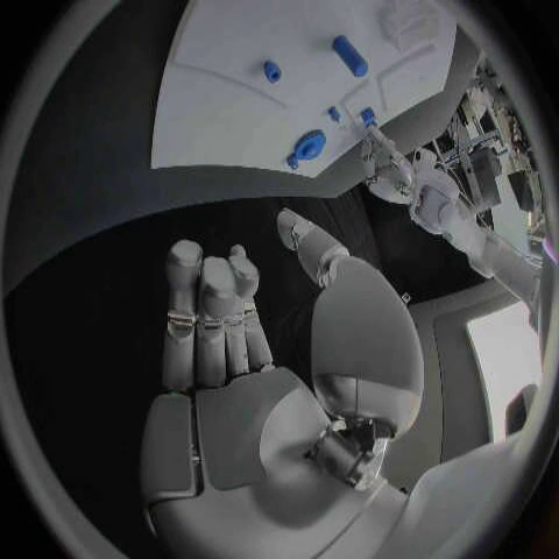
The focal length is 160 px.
how far away is the point at [318, 162] from the camera in this shot
Answer in centimetres. ~32.9 cm.
Tell me the distance from the viewpoint to the point at [264, 128]. Answer in centimetres. ~17.6 cm.
Looking at this photo, what's the depth of the point at [354, 128]? Answer in centimetres. ~23.5 cm.
How far does the point at [269, 175] lie from the point of view of this shot? Answer in centimetres. ~30.9 cm.
What's the distance to the point at [252, 106] from the camera position? Answer in centimetres. ~13.4 cm.
